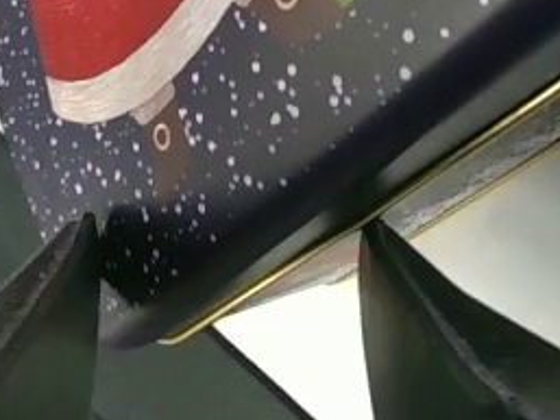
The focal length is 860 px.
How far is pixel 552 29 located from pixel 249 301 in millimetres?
73

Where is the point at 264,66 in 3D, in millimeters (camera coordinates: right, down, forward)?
(-2, -18, 104)

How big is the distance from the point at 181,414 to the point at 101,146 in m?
0.132

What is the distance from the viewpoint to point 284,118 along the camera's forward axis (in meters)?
0.104

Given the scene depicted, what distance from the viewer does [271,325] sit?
216 mm

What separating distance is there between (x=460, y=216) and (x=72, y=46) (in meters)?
0.080

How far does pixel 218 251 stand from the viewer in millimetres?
118

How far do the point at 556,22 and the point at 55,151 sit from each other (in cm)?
9.6

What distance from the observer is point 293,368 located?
213 millimetres

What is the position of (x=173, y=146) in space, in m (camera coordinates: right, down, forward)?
(-0.015, -0.009, 0.122)

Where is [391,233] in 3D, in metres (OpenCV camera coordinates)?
(0.017, 0.003, 0.132)

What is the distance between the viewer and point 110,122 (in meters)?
0.133

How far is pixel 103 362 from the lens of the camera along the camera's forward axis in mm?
278

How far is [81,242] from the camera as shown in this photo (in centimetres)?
13.0

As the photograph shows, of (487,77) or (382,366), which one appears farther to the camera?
(382,366)

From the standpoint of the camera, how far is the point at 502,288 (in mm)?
163

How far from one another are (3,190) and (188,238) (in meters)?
0.216

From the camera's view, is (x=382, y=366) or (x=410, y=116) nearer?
(x=410, y=116)

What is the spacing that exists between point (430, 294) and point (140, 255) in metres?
0.047

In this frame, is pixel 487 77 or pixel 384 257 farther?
pixel 384 257

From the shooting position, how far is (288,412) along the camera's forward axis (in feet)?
0.707
